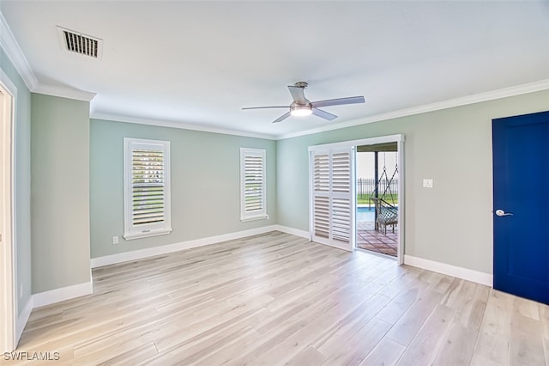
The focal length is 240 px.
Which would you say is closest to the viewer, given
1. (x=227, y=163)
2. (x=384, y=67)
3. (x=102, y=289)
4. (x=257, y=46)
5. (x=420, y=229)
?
(x=257, y=46)

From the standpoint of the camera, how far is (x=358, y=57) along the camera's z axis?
219cm

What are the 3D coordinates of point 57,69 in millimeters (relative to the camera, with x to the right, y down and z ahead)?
(-2114, -1105, 2381)

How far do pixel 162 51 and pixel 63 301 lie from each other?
305 cm

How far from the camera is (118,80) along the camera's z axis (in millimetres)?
2680

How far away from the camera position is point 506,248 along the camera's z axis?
301cm

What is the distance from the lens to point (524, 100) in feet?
9.68

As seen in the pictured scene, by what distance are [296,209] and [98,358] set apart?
4.50 m

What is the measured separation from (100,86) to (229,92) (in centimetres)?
147

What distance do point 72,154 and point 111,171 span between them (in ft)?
3.90

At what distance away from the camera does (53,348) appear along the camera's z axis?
2105 mm

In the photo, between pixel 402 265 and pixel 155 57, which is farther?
pixel 402 265

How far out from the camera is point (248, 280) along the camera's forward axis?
344 centimetres

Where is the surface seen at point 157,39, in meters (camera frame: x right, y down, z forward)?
(-0.90, -1.10, 1.89)

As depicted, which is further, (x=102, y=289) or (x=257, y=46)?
(x=102, y=289)

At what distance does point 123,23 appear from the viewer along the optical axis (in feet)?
5.53

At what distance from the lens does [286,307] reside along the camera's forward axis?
2729 millimetres

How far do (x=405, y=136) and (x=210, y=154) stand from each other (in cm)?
372

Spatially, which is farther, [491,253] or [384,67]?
[491,253]

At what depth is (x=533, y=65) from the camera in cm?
240

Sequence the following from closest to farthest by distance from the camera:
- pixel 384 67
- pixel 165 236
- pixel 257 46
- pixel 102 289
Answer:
pixel 257 46, pixel 384 67, pixel 102 289, pixel 165 236

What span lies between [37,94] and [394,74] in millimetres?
3905

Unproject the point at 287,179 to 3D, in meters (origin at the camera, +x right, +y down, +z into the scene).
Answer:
(0.33, -0.08, 6.16)
